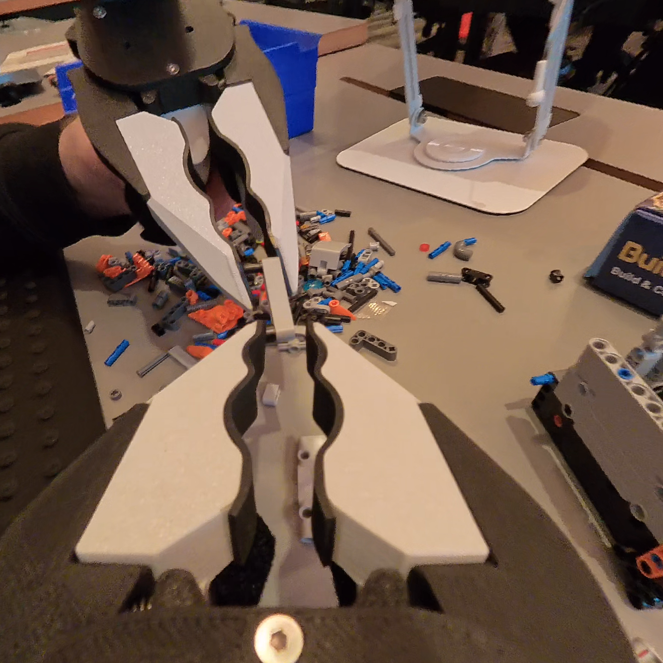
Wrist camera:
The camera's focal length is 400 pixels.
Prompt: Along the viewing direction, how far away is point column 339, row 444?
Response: 8 cm

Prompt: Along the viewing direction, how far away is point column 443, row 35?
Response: 250 cm

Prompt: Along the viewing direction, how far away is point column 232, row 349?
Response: 11 cm

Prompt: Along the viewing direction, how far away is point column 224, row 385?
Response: 10 cm

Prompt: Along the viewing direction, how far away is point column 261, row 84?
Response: 20 cm

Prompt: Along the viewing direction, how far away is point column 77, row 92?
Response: 18 cm

